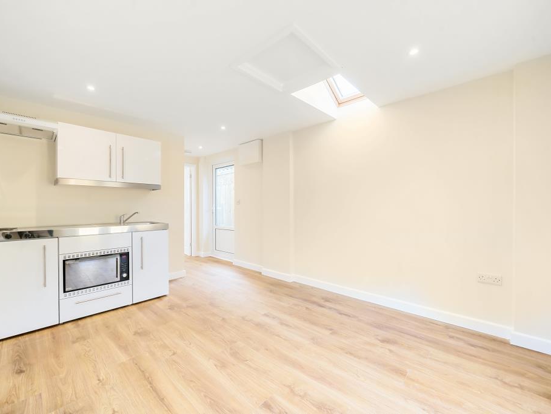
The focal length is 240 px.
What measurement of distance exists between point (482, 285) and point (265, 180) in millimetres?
3243

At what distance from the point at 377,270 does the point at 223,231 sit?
361 centimetres

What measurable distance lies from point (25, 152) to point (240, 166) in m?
3.18

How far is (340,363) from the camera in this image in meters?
1.87

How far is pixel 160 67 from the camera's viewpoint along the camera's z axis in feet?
6.91

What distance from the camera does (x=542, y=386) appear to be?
1663mm

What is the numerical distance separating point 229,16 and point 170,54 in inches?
26.4

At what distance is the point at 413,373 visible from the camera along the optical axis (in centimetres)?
177

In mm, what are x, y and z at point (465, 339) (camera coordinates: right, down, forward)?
(1754, 1228, 2241)

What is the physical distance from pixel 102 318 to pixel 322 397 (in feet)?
8.06

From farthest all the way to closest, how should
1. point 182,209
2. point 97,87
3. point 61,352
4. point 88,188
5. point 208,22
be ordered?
point 182,209 → point 88,188 → point 97,87 → point 61,352 → point 208,22

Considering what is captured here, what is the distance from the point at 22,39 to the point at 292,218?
138 inches

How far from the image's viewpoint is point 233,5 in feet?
4.86

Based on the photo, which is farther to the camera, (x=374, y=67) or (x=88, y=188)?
(x=88, y=188)

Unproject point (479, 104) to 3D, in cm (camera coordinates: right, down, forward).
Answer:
(203, -103, 241)

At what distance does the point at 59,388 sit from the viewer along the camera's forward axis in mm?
1542

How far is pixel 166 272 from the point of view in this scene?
10.5 ft

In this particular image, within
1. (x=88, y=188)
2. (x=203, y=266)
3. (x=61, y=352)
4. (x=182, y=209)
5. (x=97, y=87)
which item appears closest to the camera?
(x=61, y=352)

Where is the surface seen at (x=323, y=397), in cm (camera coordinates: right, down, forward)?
(31, 122, 152)

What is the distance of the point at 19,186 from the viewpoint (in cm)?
257

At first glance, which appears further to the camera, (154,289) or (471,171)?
(154,289)

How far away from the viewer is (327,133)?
3.58 metres

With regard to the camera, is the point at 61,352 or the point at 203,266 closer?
the point at 61,352
